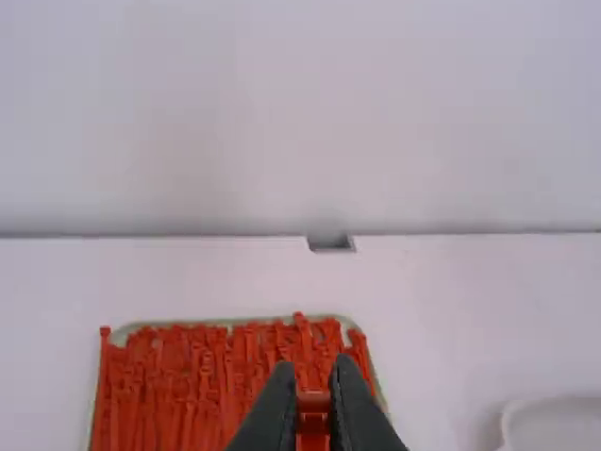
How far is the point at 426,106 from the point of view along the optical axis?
0.484 m

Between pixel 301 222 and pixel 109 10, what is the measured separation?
12.81 inches

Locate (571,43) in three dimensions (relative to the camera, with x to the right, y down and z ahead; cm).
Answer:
(31.3, -21.0, 46.7)

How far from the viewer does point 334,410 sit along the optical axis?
0.252 feet

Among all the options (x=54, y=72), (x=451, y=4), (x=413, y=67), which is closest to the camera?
(x=54, y=72)

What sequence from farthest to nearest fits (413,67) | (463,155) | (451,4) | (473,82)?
(463,155), (473,82), (413,67), (451,4)

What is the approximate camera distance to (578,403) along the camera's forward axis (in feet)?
1.407

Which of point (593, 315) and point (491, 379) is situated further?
point (593, 315)

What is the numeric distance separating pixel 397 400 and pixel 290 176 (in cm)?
27.9

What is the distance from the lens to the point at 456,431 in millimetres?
404

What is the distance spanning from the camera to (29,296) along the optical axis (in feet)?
1.366

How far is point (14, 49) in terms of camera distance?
1.169ft

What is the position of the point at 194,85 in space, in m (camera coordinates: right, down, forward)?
(-0.104, -0.137, 0.409)

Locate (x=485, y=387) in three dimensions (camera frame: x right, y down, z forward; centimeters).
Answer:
(20.4, 17.9, 44.7)

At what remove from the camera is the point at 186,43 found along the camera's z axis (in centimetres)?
38.1

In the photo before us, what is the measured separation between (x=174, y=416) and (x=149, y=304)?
12.9 cm

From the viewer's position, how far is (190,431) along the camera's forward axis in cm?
34.3

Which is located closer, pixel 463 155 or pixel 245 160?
pixel 245 160

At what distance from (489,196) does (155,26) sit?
0.501 m

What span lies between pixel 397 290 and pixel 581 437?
244mm

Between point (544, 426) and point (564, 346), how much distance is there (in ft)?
0.439

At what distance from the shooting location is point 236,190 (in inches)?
20.07
